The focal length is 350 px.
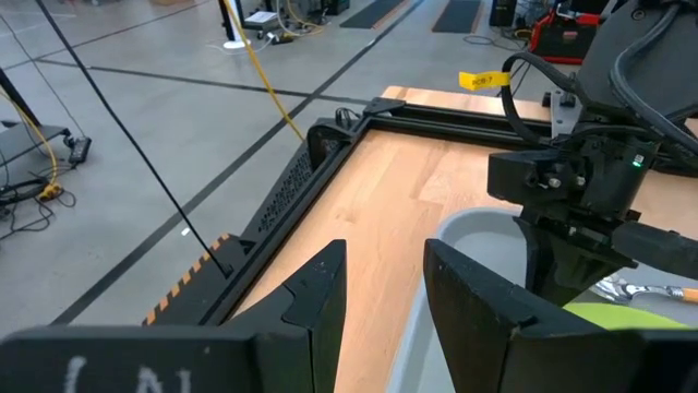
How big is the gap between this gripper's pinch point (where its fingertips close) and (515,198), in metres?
0.183

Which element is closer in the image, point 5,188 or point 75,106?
point 5,188

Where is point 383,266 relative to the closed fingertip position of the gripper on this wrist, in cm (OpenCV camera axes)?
(2.4, 5.3, 27.4)

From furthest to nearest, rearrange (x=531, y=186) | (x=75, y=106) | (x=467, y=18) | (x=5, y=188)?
(x=467, y=18), (x=75, y=106), (x=5, y=188), (x=531, y=186)

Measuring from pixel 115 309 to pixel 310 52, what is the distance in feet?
9.654

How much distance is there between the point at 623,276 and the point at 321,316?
404 mm

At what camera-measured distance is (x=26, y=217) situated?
1.865 metres

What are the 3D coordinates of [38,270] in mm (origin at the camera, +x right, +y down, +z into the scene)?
(-1421, 318, 1583)

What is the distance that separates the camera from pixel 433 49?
341.5 cm

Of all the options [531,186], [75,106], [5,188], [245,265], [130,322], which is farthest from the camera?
[75,106]

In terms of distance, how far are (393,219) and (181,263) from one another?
139.3 centimetres

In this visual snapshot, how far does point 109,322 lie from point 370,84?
236.7 cm

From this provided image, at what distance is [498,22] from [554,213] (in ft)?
13.709

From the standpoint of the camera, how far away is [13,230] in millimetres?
1796

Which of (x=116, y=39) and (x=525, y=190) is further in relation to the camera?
(x=116, y=39)

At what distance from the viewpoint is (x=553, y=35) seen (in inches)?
115.80

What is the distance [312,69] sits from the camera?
127.07 inches

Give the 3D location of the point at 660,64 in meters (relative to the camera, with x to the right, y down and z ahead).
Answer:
(0.164, -0.072, 0.186)

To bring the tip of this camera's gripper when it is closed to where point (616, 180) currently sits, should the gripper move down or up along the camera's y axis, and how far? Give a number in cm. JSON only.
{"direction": "up", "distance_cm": 3.2}

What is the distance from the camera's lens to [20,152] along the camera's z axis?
2.101m

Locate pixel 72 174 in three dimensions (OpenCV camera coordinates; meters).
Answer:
(-1.725, -0.160, 2.156)

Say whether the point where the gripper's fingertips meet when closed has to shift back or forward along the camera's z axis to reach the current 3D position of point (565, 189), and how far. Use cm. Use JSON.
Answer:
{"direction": "forward", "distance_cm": 13.4}

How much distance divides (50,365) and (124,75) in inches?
164.48

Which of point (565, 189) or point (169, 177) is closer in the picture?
point (565, 189)

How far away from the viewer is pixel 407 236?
0.416 metres

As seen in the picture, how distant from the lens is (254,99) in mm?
2812

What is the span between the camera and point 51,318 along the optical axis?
4.526 feet
